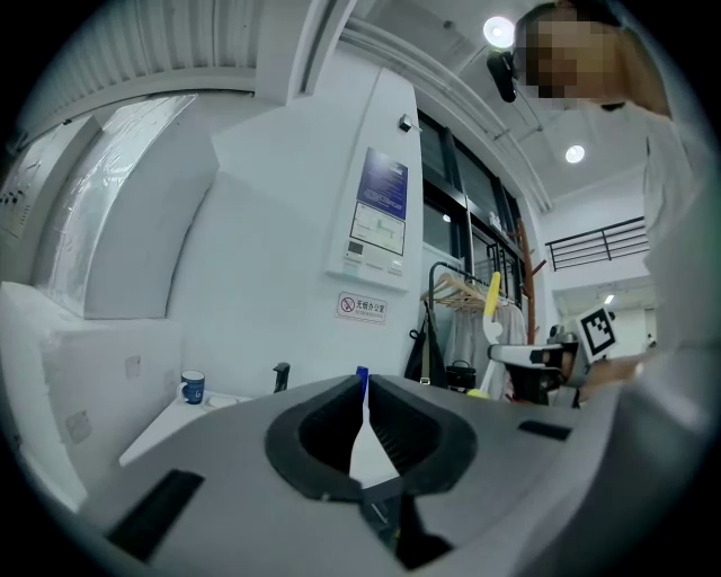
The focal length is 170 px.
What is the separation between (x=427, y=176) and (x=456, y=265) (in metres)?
0.98

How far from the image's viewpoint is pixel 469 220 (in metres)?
1.70

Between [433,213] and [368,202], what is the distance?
129.0cm

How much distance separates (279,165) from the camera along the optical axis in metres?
0.68

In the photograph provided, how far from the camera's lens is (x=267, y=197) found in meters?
0.64

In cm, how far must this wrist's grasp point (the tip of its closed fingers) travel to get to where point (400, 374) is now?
78.9

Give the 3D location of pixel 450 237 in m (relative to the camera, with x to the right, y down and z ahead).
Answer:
(1.054, -0.608, 1.844)

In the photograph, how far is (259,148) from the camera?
641 millimetres

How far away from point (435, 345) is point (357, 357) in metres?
0.37

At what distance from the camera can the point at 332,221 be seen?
2.522 ft

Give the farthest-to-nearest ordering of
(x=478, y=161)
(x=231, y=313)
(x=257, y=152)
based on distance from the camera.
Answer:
1. (x=478, y=161)
2. (x=257, y=152)
3. (x=231, y=313)

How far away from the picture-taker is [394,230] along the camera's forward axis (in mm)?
859

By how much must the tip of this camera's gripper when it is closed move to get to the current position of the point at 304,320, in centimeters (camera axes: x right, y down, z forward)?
(-24.0, 8.0, 54.9)

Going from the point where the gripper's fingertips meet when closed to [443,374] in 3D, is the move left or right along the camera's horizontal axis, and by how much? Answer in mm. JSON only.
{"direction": "right", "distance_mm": 370}

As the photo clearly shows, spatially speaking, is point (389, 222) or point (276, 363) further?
point (389, 222)

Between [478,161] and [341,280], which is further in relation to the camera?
[478,161]

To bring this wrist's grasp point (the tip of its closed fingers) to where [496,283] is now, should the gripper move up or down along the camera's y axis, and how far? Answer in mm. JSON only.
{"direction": "up", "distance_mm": 61}

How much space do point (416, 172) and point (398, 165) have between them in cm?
16.3

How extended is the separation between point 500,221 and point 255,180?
13.175 feet

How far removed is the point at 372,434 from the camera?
1.467ft

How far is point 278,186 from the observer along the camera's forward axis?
671 mm

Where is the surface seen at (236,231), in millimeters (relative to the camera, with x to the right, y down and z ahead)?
(-510, -229, 574)

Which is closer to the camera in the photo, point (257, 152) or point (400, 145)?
point (257, 152)

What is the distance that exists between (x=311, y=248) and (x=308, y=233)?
0.07 metres

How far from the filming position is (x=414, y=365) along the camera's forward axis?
2.330 feet

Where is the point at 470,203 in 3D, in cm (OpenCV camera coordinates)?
(136.6, -106.7, 178.7)

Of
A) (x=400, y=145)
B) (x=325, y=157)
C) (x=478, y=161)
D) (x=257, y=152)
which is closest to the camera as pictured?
(x=257, y=152)
